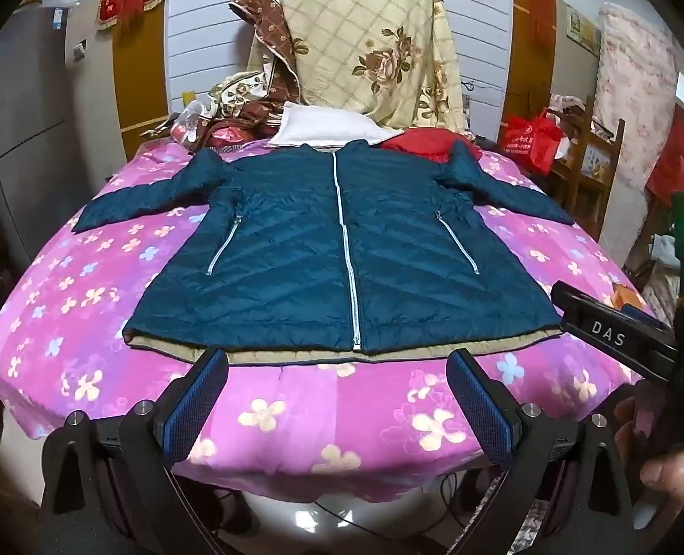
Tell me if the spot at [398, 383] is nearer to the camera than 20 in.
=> Yes.
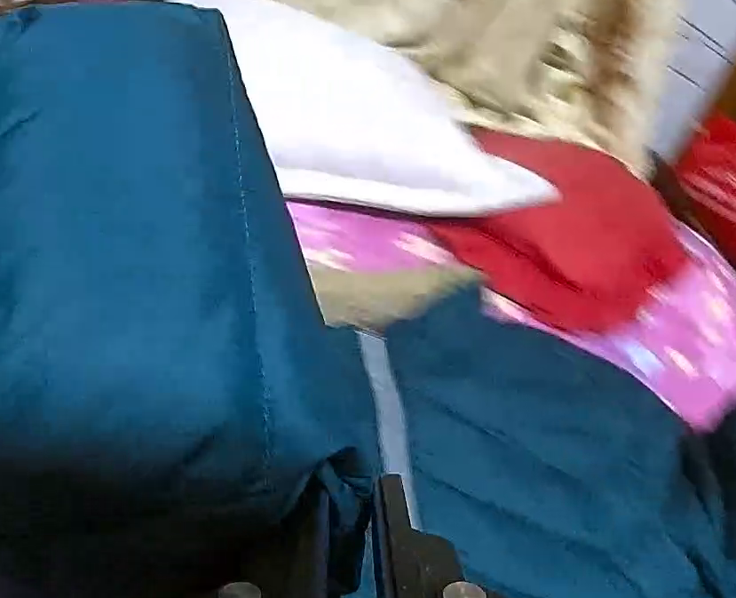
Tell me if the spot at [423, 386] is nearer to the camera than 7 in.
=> No.
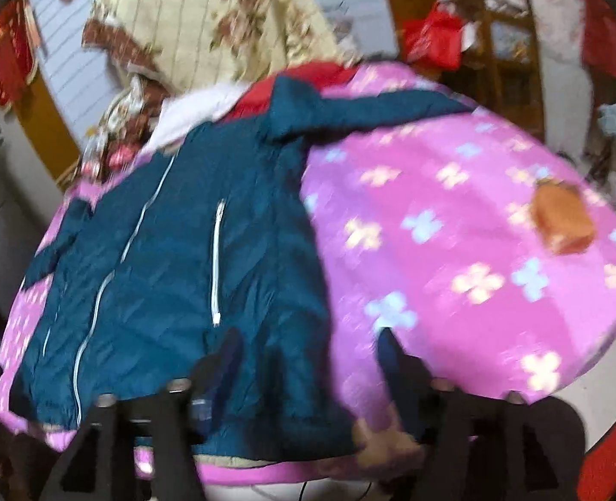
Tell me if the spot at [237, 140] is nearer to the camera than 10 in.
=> No.
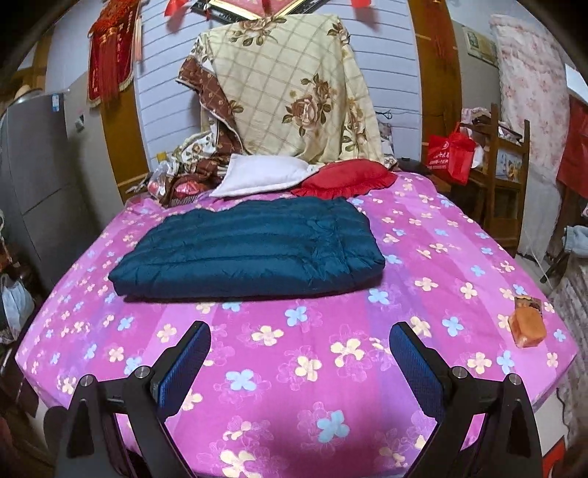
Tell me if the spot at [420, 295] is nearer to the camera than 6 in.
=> No.
